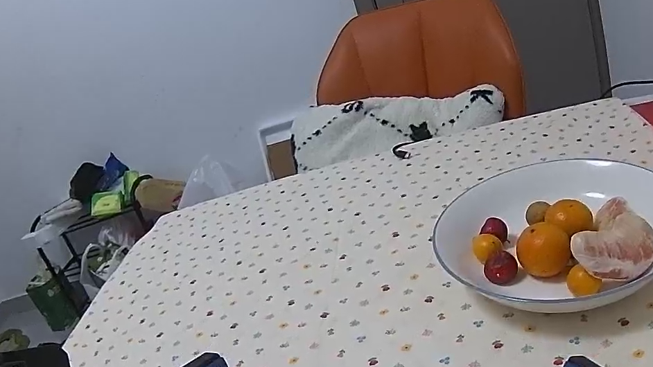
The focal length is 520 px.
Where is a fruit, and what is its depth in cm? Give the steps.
Position in the image: (544, 244)
Endpoints: (543, 222), (543, 278)
Apparent span = 278 - 222 = 56 px
Actual span ≈ 4.0 cm
Depth = focal length * actual span / apparent span = 520 * 4.0 / 56 = 37.1 cm
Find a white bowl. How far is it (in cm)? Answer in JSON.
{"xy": [502, 197], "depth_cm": 46.0}
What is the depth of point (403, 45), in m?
1.096
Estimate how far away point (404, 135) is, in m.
1.024
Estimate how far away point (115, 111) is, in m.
1.849
